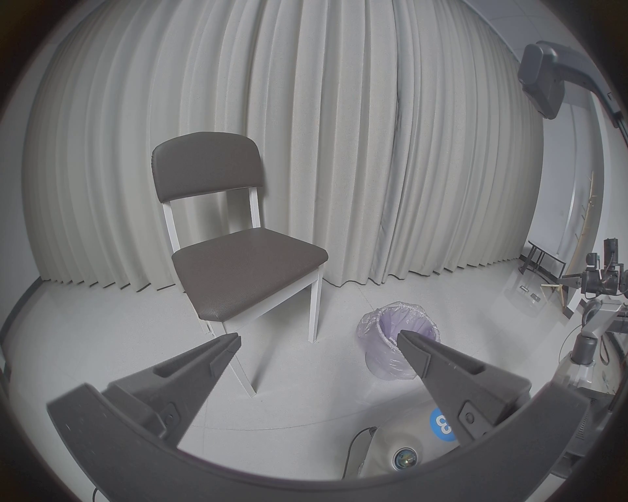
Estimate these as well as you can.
What's the distance to the spot at <169, 229> from the camera position? Answer in cm. Reply in plain English. 43.9 centimetres from the camera.
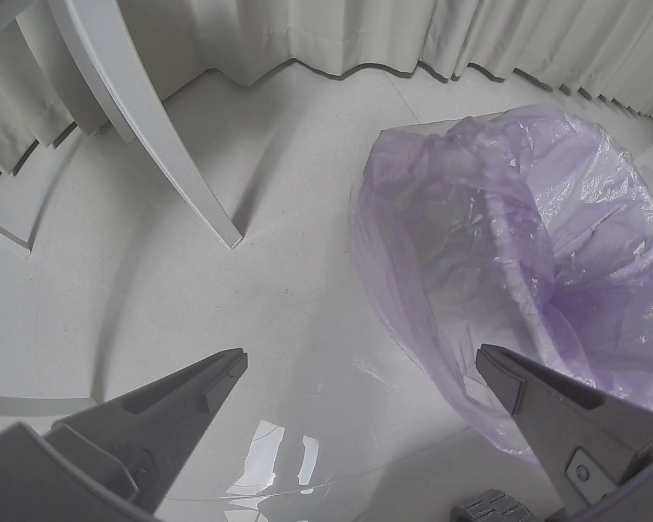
What's the distance to the spot at <399, 370> from the camera position? Answer in cm. Reply in plain English. 29.2 centimetres from the camera.
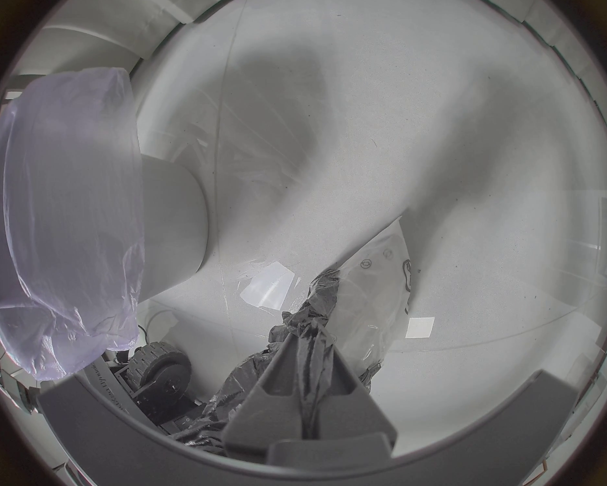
What's the distance to the spot at <426, 170> from the camera position? Answer in cm. Reply in plain English. 13.3 centimetres from the camera.
